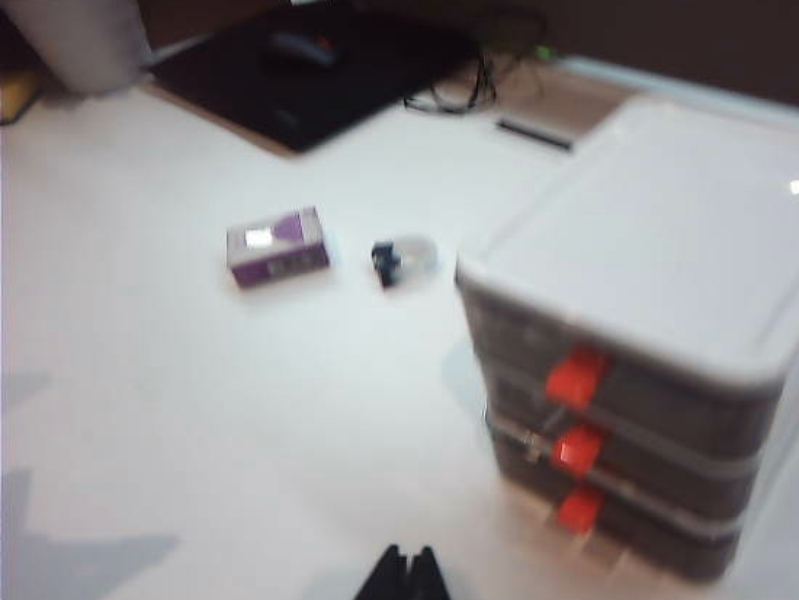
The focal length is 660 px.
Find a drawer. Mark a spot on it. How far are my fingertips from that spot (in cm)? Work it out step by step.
Where the fingertips would meet: pixel (411, 574), depth: about 9.6 cm
Drawer: pixel (683, 249), depth: about 25.3 cm
Ahead = object depth - fingertip depth = 25.3 - 9.6 = 15.7 cm
Right of the fingertips: about 8.9 cm
Down from the fingertips: about -6.3 cm
Total distance = sqrt(ahead^2 + right^2 + down^2) = sqrt(15.7^2 + 8.9^2 + (-6.3)^2) = 19.1 cm
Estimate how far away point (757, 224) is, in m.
0.257
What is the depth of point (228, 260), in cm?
51.9
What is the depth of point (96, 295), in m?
0.559
